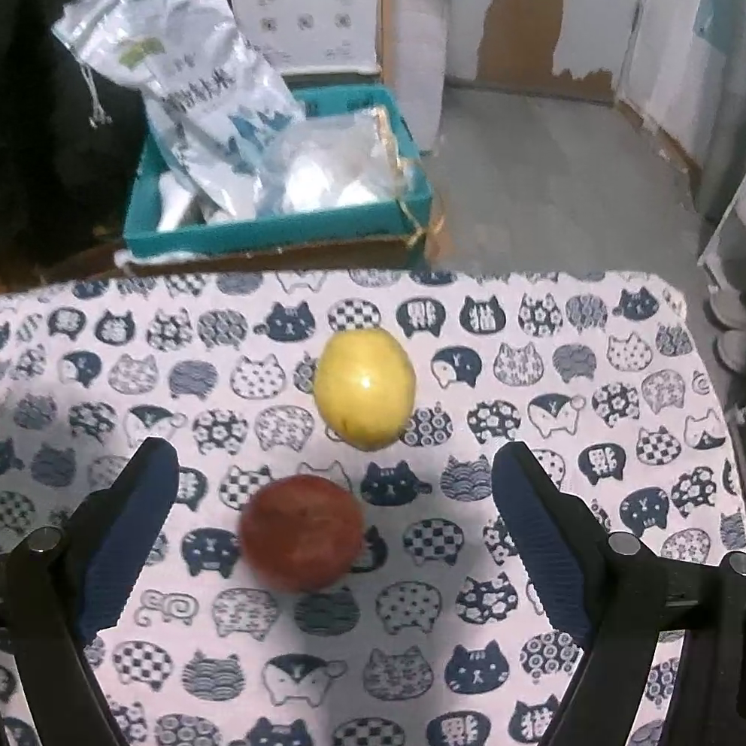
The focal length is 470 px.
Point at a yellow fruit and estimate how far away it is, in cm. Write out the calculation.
Position in the image: (366, 386)
Endpoints: (350, 329), (380, 449)
Size in pixels = sqrt((380 - 350)^2 + (449 - 329)^2) = 124 px
Actual size: about 8.2 cm
Depth = focal length * actual size / size in pixels = 470 * 8.2 / 124 = 31.1 cm
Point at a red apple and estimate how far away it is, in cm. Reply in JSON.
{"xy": [301, 530], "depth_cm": 23.2}
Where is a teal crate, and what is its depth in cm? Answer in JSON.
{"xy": [278, 214], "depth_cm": 51.0}
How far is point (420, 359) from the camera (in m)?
0.359
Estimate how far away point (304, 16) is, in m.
0.570
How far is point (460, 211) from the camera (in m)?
1.031
